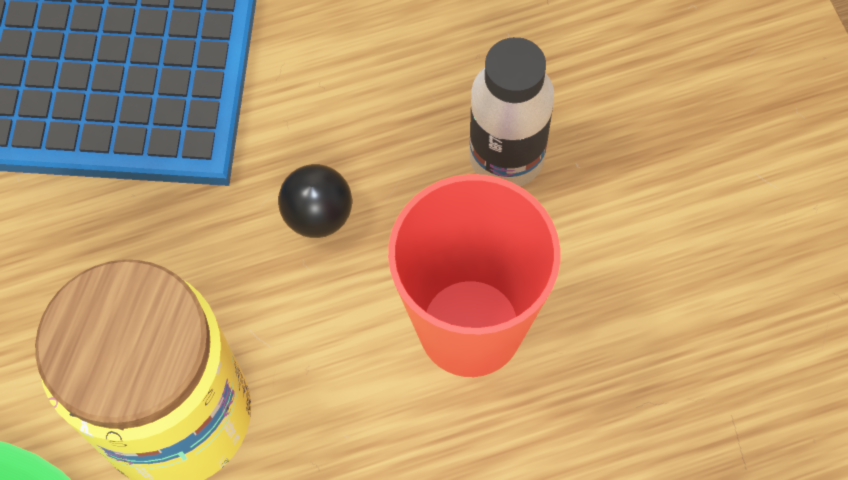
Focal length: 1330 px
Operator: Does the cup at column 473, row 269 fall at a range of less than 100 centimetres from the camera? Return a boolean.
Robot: True
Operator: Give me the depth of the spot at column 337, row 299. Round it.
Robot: 71 centimetres.
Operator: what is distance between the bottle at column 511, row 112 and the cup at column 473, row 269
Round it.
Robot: 9 centimetres.
